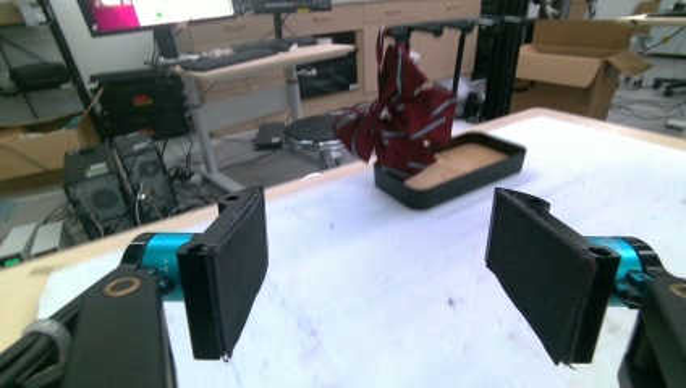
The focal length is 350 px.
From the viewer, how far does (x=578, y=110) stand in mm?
1831

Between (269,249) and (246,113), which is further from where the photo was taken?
(246,113)

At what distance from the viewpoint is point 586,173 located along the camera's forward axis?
46.5cm

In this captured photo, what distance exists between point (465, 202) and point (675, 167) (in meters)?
0.306

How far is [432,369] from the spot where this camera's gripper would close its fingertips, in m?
0.176

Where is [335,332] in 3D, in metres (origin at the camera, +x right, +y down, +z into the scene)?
(-0.006, 0.106, 0.270)

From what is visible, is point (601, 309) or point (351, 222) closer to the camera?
point (601, 309)

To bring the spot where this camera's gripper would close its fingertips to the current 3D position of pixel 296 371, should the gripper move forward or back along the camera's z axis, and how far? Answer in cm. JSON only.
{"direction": "forward", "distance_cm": 13.0}

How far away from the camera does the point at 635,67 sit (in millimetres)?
1740

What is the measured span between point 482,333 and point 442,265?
3.05 inches

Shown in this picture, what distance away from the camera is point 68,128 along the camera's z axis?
1957 millimetres

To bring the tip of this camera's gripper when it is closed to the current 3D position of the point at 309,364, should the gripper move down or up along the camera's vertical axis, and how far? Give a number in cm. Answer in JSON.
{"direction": "down", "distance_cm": 11.3}

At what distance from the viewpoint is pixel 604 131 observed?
0.591 meters

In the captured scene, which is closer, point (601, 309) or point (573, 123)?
point (601, 309)

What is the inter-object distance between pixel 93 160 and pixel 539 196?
1542mm

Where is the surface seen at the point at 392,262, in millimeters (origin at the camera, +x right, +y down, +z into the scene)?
(47, 66, 336)

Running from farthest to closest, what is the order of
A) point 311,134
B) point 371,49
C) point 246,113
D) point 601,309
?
point 371,49 → point 246,113 → point 311,134 → point 601,309

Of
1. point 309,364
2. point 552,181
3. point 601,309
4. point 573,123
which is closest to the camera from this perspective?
point 601,309

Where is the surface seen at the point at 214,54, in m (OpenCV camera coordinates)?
(-0.589, -0.641, 1.599)

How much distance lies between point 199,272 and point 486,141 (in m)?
0.523

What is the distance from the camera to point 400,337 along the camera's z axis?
0.862 ft

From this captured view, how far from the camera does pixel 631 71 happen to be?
5.662ft

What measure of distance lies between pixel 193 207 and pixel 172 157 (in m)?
0.750

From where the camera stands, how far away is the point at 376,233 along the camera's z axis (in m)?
0.376

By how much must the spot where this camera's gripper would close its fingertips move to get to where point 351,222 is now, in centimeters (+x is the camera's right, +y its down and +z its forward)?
(0.0, 2.5, 28.6)

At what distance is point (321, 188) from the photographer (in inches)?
18.52

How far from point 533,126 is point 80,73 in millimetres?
2817
